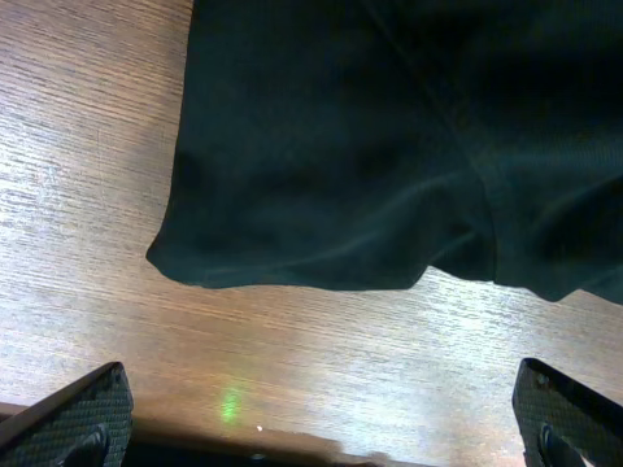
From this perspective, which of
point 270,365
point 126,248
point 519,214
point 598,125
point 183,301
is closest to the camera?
point 598,125

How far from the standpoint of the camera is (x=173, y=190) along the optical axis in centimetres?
16.1

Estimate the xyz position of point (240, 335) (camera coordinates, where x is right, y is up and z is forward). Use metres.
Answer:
(-0.040, -0.058, 0.239)

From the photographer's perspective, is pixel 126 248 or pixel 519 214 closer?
pixel 519 214

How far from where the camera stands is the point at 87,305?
22.7 centimetres

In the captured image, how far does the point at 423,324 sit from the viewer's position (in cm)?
23.4

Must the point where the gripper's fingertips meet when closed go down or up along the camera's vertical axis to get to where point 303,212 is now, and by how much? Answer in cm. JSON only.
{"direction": "up", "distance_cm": 4.2}

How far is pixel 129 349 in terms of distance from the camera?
0.812ft

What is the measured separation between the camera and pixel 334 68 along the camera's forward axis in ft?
0.393

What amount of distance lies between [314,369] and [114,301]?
4.73 inches

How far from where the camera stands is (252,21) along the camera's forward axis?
0.401ft

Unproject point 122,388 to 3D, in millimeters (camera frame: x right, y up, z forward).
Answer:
(-42, -34, 94)

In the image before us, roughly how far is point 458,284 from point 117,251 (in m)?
0.171

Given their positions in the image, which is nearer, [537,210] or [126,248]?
[537,210]

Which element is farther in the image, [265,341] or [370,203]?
[265,341]

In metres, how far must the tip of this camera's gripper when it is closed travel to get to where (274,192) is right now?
0.075

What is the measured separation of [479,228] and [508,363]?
153 millimetres

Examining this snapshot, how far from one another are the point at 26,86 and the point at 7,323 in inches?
5.63

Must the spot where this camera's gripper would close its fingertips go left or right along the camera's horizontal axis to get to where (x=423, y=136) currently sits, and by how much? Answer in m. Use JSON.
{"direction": "right", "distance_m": 0.030}

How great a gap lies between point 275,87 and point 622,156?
10.5 cm

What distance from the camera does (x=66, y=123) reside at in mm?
168

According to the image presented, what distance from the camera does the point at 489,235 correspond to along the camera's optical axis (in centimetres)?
14.1

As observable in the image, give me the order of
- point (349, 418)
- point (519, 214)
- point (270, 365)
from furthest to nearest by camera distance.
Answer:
point (349, 418), point (270, 365), point (519, 214)

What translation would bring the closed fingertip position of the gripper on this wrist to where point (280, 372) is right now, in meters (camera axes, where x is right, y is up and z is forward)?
(-0.021, -0.052, 0.164)

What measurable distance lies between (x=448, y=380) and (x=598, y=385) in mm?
102

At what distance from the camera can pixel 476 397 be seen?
0.901 feet

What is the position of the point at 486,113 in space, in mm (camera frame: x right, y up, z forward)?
(48, 33, 114)
